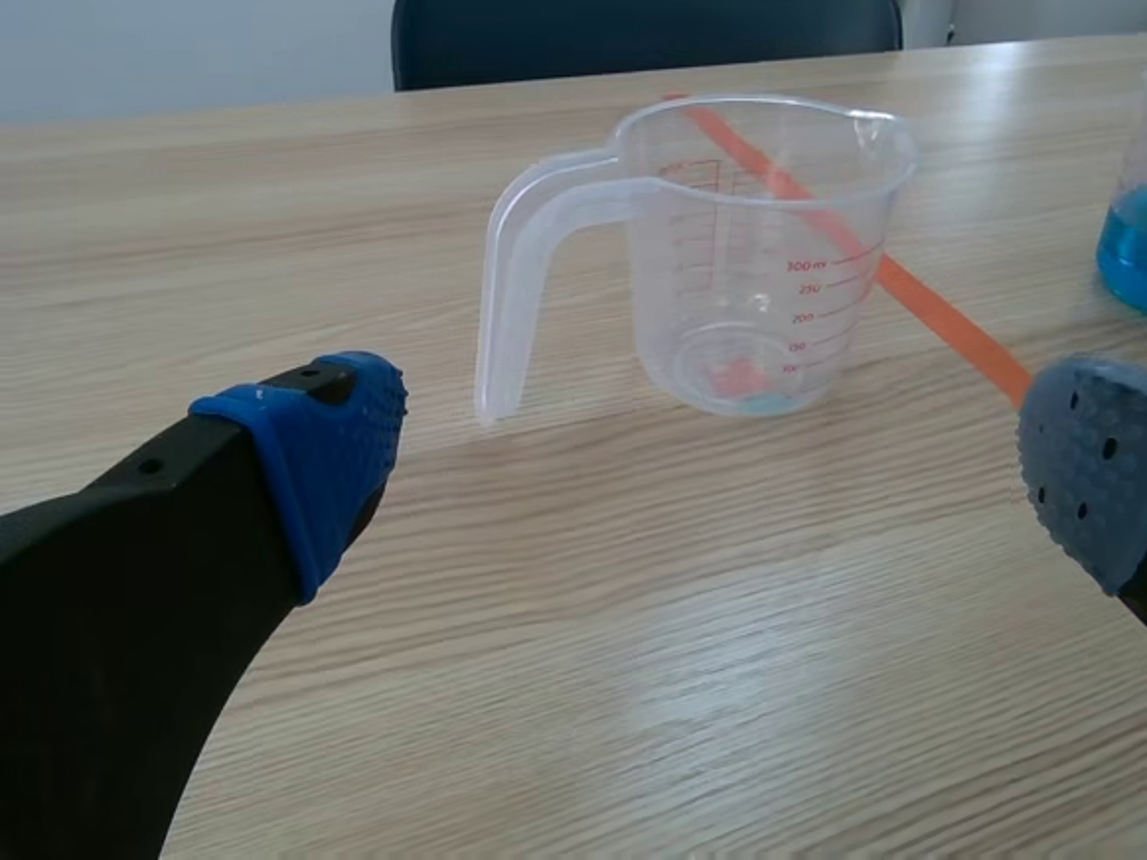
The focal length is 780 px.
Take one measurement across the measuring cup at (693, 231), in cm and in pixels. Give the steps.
True size ≈ 10.8 cm
Edge pixels: (689, 98), (700, 408)
Apparent size = √((700 - 689)² + (408 - 98)²) = 310 px
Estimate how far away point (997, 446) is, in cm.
26.4
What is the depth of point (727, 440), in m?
0.265
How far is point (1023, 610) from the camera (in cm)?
21.2
